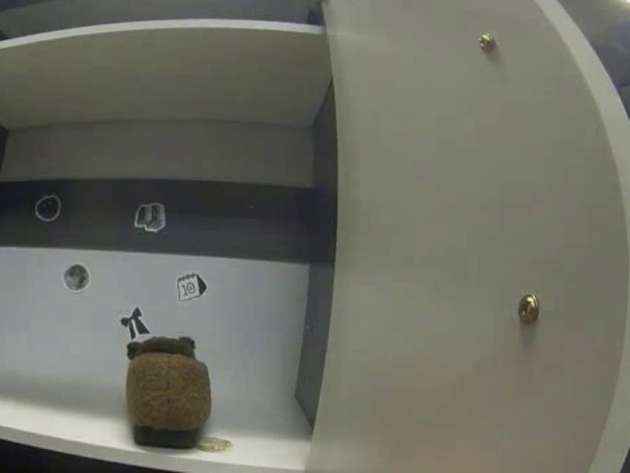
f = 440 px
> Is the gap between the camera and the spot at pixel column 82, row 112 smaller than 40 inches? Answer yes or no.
Yes.
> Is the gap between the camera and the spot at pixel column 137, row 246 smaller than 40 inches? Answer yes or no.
Yes.
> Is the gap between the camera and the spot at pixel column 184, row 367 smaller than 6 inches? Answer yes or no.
No.
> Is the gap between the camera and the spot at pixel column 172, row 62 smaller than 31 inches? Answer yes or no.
Yes.
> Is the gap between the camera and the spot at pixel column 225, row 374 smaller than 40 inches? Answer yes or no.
Yes.
